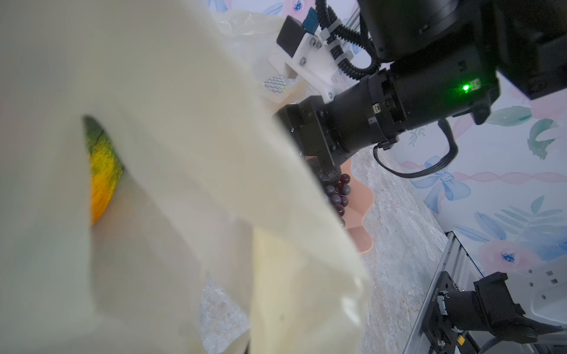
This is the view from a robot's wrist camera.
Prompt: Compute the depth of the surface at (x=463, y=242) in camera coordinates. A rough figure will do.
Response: About 63cm

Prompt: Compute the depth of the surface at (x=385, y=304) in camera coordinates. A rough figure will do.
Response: About 35cm

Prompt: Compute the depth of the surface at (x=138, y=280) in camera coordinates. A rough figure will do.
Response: About 19cm

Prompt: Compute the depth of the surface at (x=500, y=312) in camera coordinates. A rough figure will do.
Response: About 33cm

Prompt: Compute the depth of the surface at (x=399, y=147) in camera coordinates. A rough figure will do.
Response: About 70cm

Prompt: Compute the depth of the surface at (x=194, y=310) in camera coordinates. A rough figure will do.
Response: About 20cm

